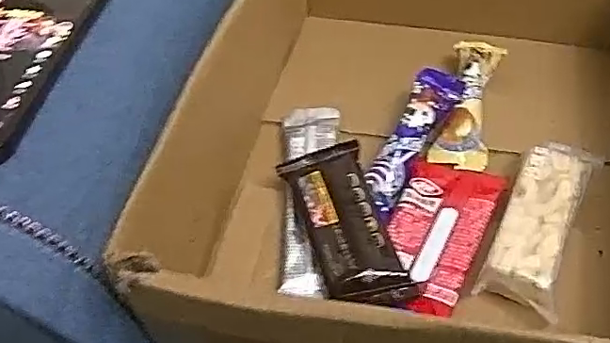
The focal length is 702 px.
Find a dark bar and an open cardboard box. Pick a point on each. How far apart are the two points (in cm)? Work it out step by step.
Dark bar: at (342, 229), depth ≈ 42.0 cm
Open cardboard box: at (196, 106), depth ≈ 40.4 cm
Difference in the image plane ≈ 11.4 cm
Depth difference = 42.0 - 40.4 = 1.6 cm
Straight-line distance = sqrt(difference in the image plane^2 + depth difference^2) = sqrt(11.4^2 + 1.6^2) = 11.5 cm
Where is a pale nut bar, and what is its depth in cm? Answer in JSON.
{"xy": [539, 219], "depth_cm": 42.0}
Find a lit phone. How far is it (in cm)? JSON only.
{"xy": [8, 59], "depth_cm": 34.5}
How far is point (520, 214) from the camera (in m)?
0.424
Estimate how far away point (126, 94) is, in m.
0.382
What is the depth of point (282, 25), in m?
0.538
